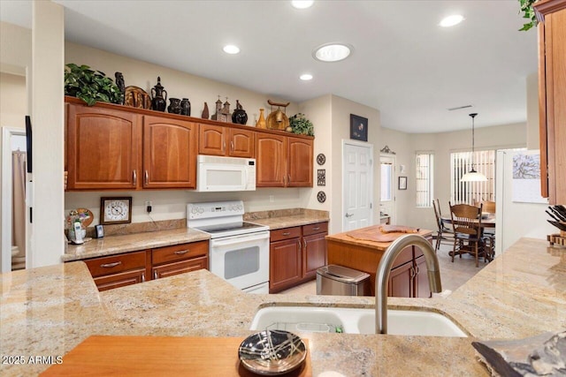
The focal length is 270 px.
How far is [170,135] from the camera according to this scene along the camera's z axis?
110 inches

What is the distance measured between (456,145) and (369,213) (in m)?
3.64

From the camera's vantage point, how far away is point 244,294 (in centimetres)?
112

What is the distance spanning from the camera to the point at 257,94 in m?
3.91

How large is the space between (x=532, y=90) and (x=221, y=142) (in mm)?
3710

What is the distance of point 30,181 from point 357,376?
2.58m

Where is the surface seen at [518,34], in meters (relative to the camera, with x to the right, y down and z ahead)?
(2.07, -1.35, 2.35)

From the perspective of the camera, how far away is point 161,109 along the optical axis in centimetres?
281

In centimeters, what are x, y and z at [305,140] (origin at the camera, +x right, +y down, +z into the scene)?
(34, -72, 406)

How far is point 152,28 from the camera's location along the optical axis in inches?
90.7

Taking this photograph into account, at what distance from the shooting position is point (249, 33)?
7.77 feet

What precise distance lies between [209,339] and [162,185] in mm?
2374

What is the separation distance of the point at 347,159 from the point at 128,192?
3.00m

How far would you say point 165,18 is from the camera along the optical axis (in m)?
2.15

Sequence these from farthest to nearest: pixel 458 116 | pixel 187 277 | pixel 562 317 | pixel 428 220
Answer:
pixel 428 220 → pixel 458 116 → pixel 187 277 → pixel 562 317

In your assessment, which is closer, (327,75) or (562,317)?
(562,317)

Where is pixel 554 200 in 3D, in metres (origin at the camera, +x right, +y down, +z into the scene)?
(0.81, 0.04, 0.80)

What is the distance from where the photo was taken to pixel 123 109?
2496 mm

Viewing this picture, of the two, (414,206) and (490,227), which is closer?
(490,227)

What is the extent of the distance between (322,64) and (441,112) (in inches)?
124

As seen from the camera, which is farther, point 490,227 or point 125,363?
point 490,227

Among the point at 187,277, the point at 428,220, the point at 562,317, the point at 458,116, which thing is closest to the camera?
the point at 562,317

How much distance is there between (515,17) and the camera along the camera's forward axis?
211 cm
